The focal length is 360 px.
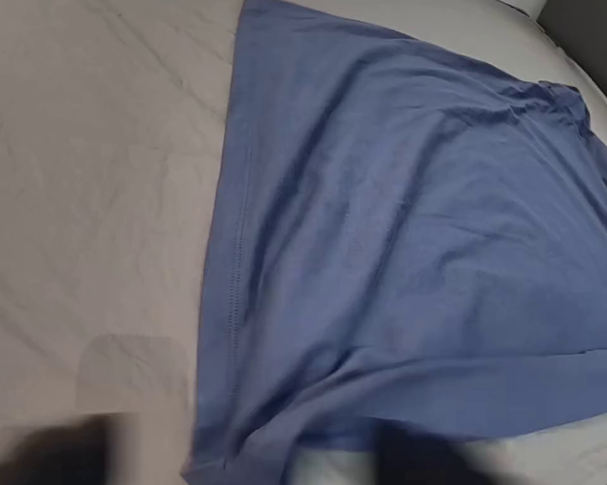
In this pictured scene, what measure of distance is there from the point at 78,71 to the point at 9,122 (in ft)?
0.225

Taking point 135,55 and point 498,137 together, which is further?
point 498,137

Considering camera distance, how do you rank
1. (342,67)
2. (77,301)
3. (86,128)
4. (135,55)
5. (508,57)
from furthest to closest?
1. (508,57)
2. (342,67)
3. (135,55)
4. (86,128)
5. (77,301)

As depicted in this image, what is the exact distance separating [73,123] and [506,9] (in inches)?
54.38

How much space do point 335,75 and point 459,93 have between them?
159 millimetres

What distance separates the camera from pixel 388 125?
10.97 inches

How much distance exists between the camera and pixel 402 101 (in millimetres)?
307

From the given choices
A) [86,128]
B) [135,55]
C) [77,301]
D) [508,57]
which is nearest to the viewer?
[77,301]

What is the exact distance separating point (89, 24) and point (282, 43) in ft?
0.598

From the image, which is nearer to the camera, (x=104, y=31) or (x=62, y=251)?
(x=62, y=251)

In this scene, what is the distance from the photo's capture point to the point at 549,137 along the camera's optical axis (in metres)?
0.385

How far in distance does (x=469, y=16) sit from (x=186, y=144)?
75.1cm

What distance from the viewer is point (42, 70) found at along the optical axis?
0.210m

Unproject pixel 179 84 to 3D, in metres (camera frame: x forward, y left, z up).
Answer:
(0.235, 0.086, 0.117)

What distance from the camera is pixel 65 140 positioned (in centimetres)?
18.5

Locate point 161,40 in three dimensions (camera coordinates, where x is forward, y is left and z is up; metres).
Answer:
(0.259, 0.113, 0.175)

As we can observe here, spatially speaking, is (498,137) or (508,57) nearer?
(498,137)

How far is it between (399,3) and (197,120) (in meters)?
0.478

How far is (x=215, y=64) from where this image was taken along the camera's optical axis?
0.258m

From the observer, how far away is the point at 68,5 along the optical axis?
10.50 inches

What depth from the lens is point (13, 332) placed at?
13.3cm

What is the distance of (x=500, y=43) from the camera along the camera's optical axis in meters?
0.604

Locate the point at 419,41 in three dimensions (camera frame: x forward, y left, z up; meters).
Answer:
(0.399, -0.154, 0.251)
